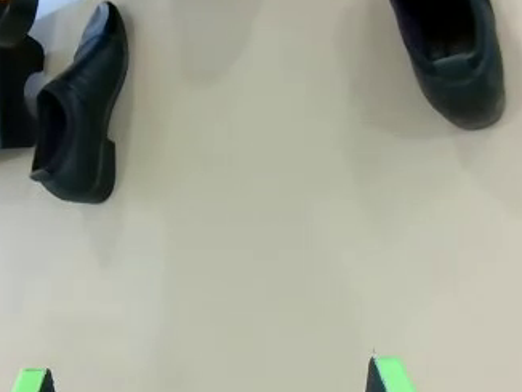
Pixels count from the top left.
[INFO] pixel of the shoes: (82, 103)
